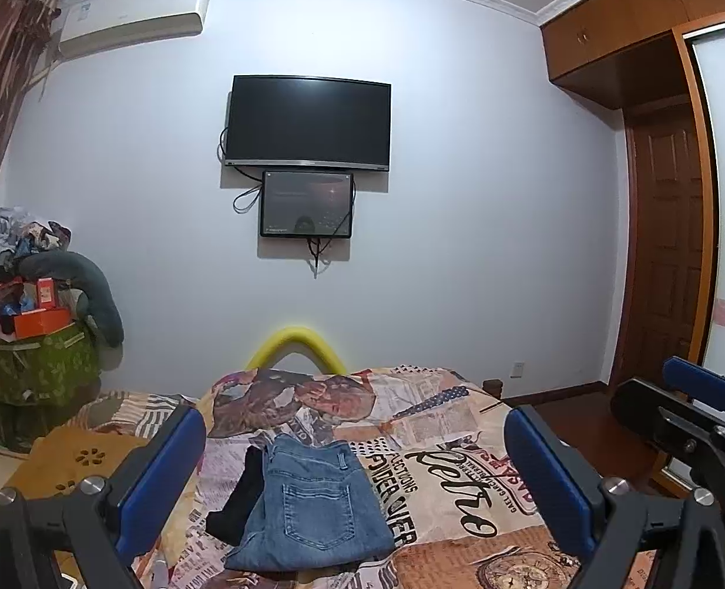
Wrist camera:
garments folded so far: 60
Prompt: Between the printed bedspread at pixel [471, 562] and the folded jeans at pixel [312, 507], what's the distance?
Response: 0.26 m

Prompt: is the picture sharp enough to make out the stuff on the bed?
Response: yes, it's reasonably clear, though a bit soft and grainy.

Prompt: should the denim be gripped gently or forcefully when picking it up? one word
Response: gently

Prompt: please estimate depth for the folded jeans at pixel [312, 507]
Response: 0.50 m

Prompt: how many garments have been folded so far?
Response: 60 garments have been folded so far.

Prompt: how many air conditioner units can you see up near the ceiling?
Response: just one

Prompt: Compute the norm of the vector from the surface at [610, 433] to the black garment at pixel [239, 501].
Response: 1.96 m

